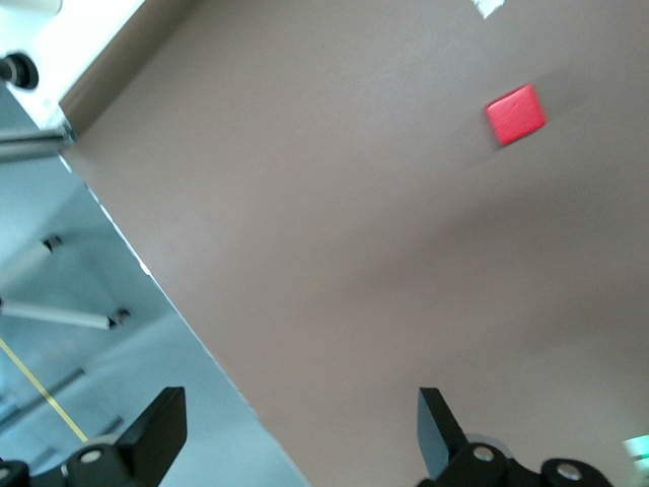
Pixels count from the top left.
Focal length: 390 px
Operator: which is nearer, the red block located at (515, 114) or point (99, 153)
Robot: red block located at (515, 114)
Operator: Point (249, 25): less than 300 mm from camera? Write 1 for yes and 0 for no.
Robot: 0
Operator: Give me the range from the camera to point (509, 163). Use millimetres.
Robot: 498
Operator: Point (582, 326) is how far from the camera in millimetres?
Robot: 542
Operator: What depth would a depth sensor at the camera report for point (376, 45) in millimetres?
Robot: 494
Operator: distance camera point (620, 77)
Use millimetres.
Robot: 438
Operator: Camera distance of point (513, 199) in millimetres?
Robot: 511
